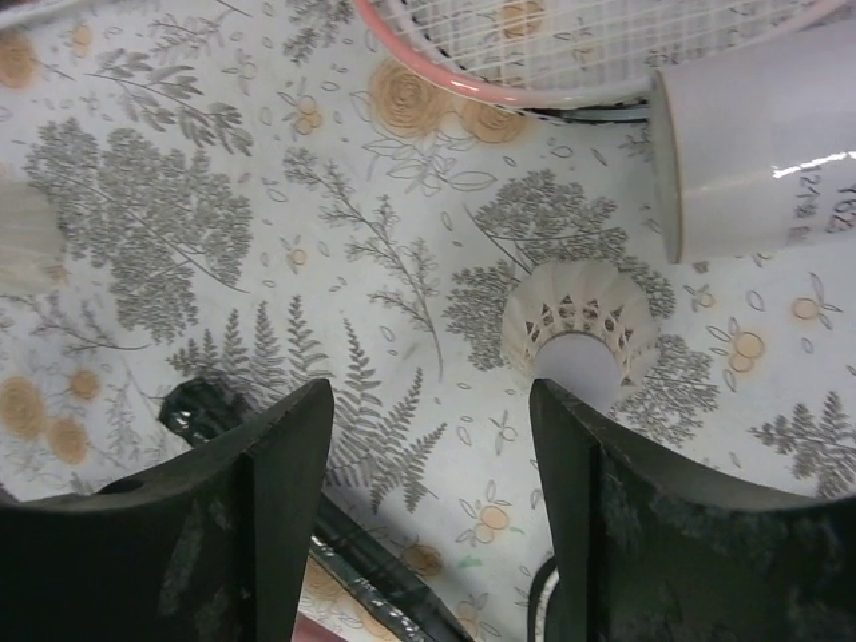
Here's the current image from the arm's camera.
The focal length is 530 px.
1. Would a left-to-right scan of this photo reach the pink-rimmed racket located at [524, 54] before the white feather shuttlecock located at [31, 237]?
No.
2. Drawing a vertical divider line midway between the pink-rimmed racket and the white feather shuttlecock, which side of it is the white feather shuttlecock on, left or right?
Left.
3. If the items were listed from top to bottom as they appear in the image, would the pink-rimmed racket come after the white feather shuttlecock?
No.
